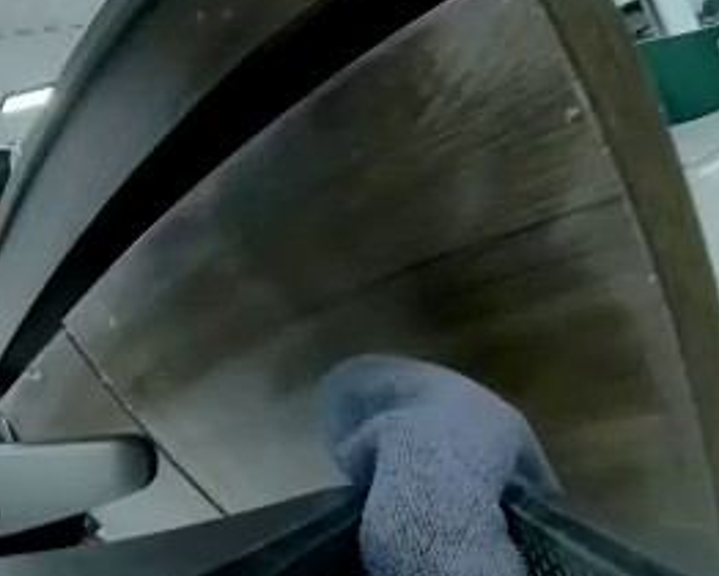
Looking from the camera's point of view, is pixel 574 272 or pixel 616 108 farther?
pixel 574 272

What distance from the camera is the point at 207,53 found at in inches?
5.75

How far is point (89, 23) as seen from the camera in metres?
0.157

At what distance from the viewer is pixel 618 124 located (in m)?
0.103

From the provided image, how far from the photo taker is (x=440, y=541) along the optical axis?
0.236 feet

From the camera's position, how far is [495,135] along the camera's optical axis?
0.398ft

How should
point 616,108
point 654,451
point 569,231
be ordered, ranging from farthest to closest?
point 654,451
point 569,231
point 616,108

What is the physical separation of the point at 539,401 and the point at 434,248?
0.262 feet

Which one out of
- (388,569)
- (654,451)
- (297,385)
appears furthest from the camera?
(297,385)

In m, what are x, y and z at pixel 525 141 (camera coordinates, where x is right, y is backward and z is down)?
(0.051, -0.118, -0.046)

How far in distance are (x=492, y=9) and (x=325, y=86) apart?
61mm

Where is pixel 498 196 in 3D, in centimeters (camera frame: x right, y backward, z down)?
(4.5, -12.9, -3.1)

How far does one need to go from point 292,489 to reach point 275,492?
1.9 cm

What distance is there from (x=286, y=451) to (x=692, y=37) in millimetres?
3113

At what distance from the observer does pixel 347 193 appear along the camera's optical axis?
0.152 m

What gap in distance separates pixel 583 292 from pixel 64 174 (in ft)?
0.867

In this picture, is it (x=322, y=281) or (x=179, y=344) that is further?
(x=179, y=344)

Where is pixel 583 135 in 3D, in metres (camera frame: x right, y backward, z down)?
(0.066, -0.109, -0.047)

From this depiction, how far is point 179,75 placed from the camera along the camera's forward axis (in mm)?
155

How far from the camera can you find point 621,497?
6.55 inches

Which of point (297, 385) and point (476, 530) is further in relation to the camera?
point (297, 385)

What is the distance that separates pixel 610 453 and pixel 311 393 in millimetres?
149

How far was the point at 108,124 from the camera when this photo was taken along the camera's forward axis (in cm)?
18.2
